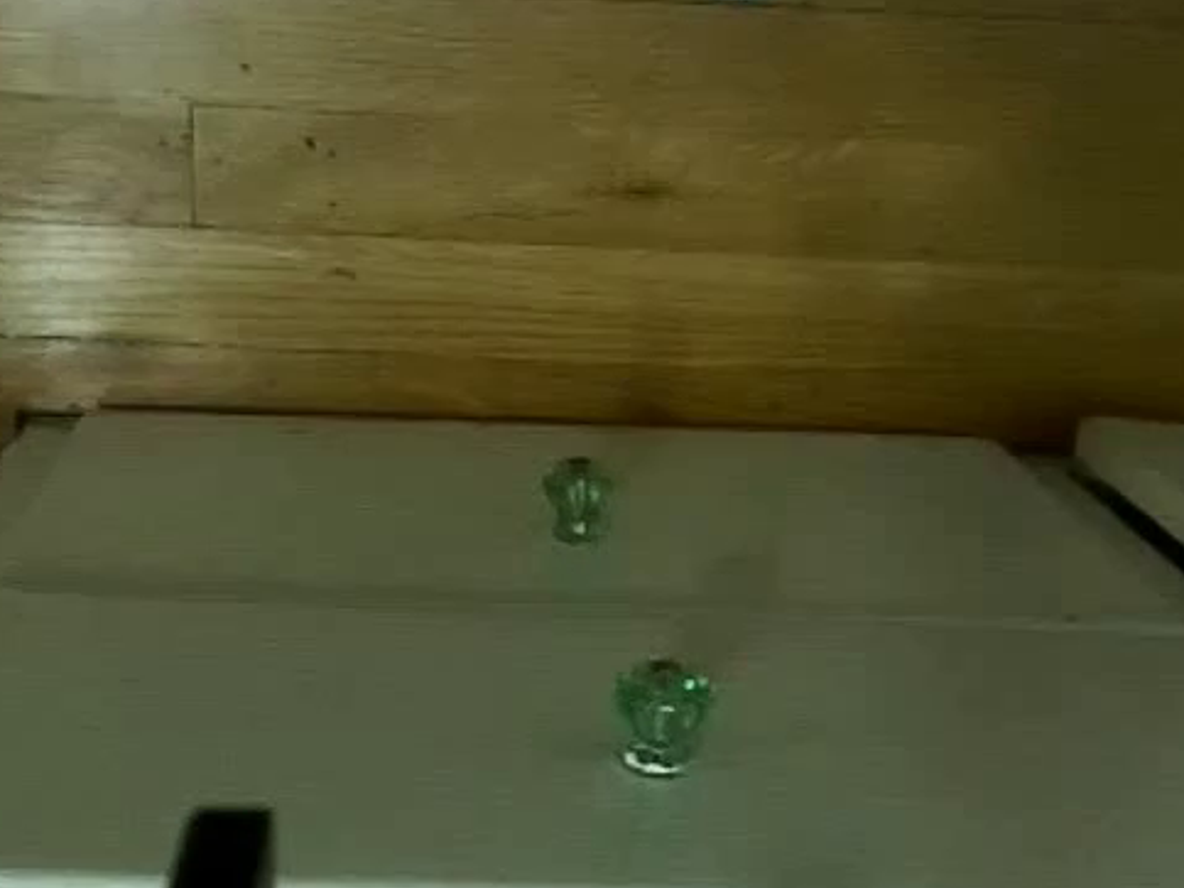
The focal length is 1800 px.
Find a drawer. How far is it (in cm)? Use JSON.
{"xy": [204, 504], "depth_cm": 76.0}
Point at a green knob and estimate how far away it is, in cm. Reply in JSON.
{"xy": [660, 692], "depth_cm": 52.0}
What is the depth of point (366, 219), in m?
0.889
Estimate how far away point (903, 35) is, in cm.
85.6
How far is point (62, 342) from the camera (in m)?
0.911
